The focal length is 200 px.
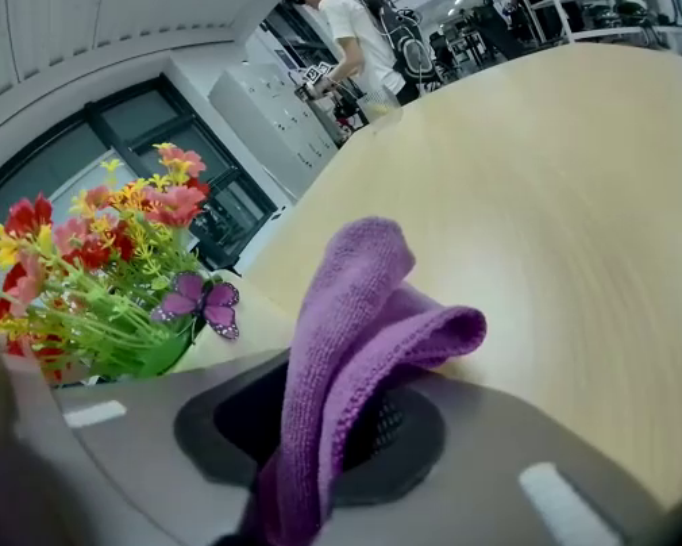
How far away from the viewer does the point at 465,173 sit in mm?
221

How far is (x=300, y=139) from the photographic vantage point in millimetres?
1850

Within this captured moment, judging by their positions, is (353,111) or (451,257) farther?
(353,111)

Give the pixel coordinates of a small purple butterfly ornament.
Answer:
[201, 304]

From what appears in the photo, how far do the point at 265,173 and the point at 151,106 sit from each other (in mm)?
1644

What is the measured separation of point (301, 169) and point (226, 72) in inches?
48.64

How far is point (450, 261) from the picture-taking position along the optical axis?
0.17m

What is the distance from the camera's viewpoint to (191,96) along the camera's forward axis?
1.39 meters

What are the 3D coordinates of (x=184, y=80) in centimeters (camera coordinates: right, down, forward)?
(-165.2, -205.6, 123.5)

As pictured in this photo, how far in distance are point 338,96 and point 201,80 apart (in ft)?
7.22

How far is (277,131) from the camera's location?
1606 mm

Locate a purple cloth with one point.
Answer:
(362, 315)

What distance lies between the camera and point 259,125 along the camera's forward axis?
157.8 centimetres

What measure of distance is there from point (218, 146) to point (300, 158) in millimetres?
1082

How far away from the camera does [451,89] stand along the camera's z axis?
45.6 centimetres

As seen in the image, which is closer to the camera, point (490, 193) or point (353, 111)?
point (490, 193)

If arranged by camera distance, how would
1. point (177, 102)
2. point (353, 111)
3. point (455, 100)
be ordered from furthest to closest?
point (353, 111), point (177, 102), point (455, 100)

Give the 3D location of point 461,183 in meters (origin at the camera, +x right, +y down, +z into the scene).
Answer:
(0.146, -0.103, 0.215)

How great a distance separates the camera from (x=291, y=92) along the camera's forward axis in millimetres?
1802
